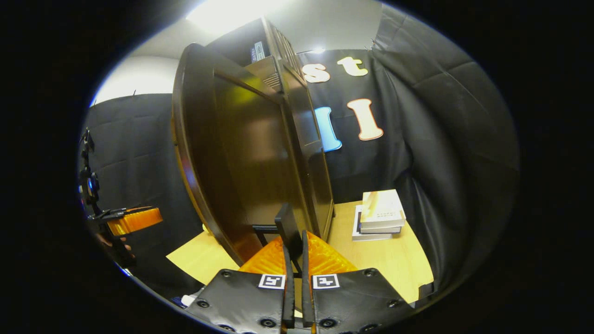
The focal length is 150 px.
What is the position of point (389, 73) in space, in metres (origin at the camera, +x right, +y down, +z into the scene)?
(0.640, -0.771, 0.664)

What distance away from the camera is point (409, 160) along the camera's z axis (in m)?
0.756

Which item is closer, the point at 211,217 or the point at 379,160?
the point at 211,217

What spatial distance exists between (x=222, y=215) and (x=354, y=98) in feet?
3.395

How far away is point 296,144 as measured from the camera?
12.28 inches

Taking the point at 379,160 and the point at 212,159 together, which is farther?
the point at 379,160

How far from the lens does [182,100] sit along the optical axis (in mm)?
72

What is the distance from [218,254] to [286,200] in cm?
62.6

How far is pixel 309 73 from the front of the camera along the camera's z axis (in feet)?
2.889

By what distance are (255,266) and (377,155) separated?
936 mm

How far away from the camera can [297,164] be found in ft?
1.044

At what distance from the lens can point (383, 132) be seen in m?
0.801

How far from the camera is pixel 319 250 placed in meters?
0.101

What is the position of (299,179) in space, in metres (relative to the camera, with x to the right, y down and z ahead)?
(0.003, 0.021, 0.318)

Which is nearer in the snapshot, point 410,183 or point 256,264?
point 256,264

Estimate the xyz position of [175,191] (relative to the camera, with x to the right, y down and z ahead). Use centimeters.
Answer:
(-89.0, 17.4, 79.1)

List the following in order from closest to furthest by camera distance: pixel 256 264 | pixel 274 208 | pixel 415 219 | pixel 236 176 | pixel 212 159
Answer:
pixel 256 264 < pixel 212 159 < pixel 236 176 < pixel 274 208 < pixel 415 219

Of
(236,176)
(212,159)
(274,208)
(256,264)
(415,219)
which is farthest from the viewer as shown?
(415,219)

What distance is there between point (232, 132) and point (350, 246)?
21.91 inches

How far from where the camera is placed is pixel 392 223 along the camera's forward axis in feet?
1.311

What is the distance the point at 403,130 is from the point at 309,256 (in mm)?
1000

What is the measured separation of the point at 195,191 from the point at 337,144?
2.777ft

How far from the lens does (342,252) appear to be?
0.442m
